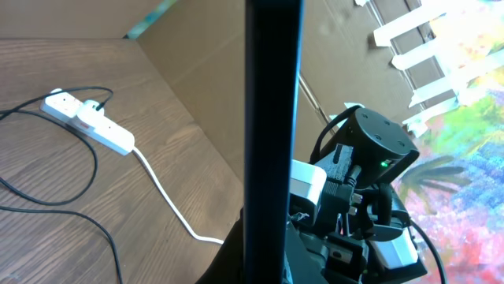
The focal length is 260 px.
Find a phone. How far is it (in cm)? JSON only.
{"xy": [272, 118], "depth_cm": 5.2}
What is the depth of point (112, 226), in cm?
52.9
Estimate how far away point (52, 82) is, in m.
0.58
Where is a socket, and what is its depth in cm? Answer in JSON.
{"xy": [87, 121], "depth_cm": 54.1}
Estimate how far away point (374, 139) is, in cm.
20.4
